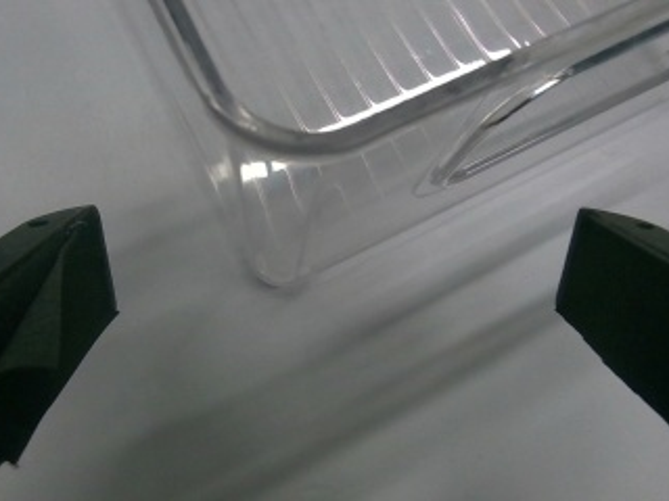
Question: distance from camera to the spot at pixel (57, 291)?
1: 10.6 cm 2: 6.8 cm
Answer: 2

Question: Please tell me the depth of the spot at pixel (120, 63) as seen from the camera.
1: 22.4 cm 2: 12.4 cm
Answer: 2

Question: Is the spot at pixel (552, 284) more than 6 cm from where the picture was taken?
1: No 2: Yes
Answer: 2

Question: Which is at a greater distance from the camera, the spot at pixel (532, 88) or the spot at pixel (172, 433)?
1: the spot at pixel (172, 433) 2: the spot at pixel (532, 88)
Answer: 2

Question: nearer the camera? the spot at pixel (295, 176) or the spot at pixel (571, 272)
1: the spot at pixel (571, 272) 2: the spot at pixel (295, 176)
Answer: 1

